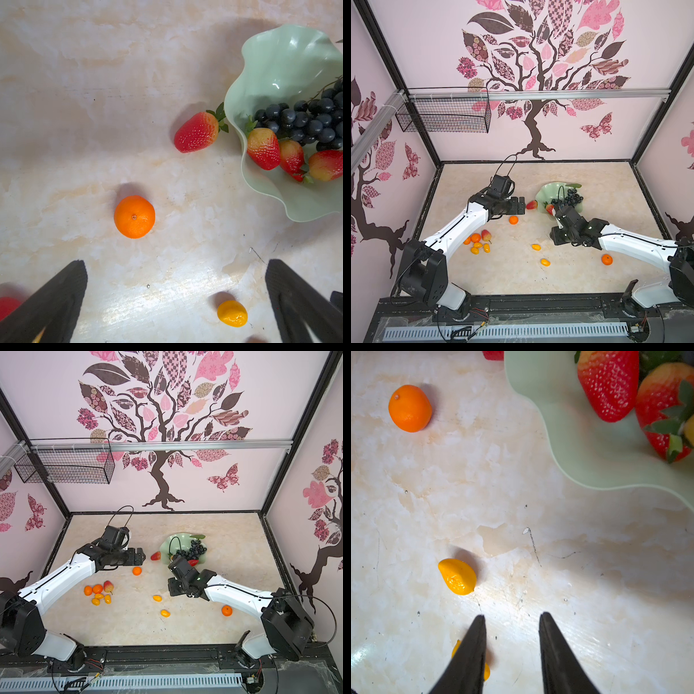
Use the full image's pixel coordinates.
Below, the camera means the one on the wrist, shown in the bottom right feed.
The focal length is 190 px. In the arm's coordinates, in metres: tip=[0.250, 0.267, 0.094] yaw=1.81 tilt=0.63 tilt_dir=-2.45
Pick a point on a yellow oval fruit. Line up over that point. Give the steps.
Yellow oval fruit: pixel (457, 577)
Spot straight below the gripper: (538, 582)
Offset right in the picture: about -0.067 m
Offset up in the picture: about 0.005 m
Picture right, in the arm's axes = (cos(yaw), sin(yaw)) = (cos(1.81), sin(1.81)) = (-0.237, 0.972)
Picture up, in the arm's axes = (-sin(yaw), cos(yaw)) = (-0.972, -0.237)
Move = offset right * picture right + offset up * picture up = -0.067 * (-0.237, 0.972) + 0.005 * (-0.972, -0.237) = (0.011, -0.066) m
New position = tip + move = (0.250, 0.267) + (0.011, -0.066) = (0.261, 0.201) m
Distance to move = sqrt(0.011^2 + (-0.066)^2) = 0.067 m
Lined up to begin with (within 0.02 m)? 0.067 >= 0.02, so no
